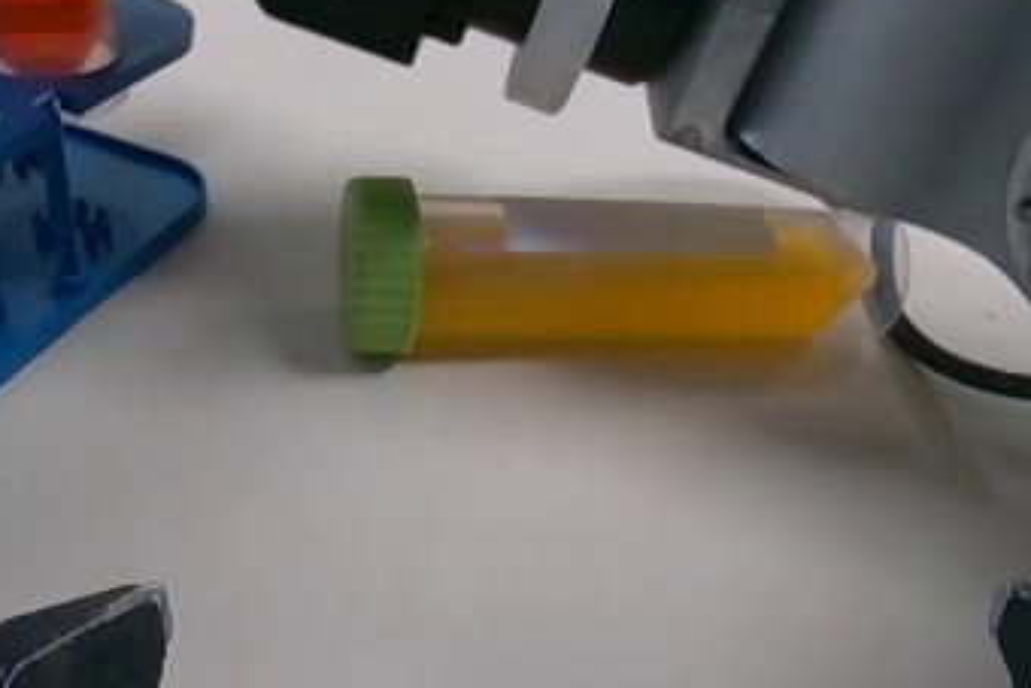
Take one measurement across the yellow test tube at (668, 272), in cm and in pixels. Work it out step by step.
Actual span ≈ 10.9 cm
Opposite edges: (341, 272), (868, 272)
Apparent span = 868 − 341 = 527 px
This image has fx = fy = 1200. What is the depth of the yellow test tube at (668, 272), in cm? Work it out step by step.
Depth = focal length × actual span / apparent span = 1200 × 10.9 / 527 = 24.8 cm
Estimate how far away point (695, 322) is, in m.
0.243
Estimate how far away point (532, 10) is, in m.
0.189
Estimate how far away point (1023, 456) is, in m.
0.245
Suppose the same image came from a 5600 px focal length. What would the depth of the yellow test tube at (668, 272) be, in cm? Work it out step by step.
Depth = focal length × actual span / apparent span = 5600 × 10.9 / 527 = 115.8 cm
